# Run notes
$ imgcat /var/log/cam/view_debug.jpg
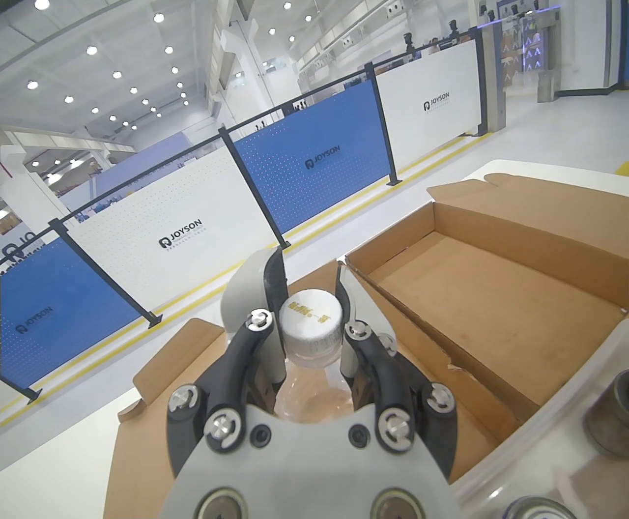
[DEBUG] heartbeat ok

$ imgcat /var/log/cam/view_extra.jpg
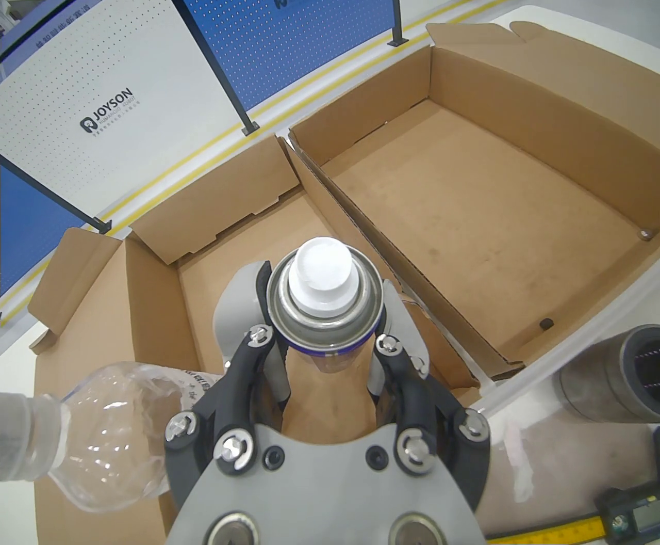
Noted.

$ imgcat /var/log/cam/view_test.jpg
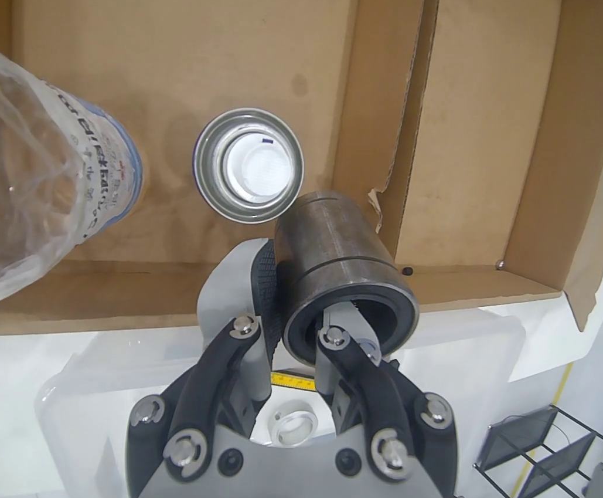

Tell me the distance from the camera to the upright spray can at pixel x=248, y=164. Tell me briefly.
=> I'd estimate 0.093 m.
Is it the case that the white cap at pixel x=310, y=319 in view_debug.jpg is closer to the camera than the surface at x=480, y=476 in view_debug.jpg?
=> yes
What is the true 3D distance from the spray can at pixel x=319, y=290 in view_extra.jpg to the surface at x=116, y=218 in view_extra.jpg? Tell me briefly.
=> Around 2.691 m, point to point.
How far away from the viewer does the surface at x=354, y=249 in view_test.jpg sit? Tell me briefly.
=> Looks like 0.112 m.
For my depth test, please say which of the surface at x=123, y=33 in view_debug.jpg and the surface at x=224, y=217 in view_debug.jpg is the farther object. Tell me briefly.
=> I think the surface at x=123, y=33 in view_debug.jpg.
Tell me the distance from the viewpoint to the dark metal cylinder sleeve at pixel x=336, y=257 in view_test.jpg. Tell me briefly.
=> It's about 0.109 m away.
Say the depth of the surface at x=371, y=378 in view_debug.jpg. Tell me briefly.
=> Looks like 0.078 m.
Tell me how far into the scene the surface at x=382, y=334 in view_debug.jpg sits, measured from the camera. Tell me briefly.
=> I'd estimate 0.096 m.
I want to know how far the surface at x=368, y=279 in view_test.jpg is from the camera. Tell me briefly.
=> Roughly 0.100 m.
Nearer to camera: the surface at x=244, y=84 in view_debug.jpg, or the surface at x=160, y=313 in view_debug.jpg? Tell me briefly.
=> The surface at x=160, y=313 in view_debug.jpg sits closer.
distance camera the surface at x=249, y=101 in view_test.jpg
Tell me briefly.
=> The depth is 0.188 m.
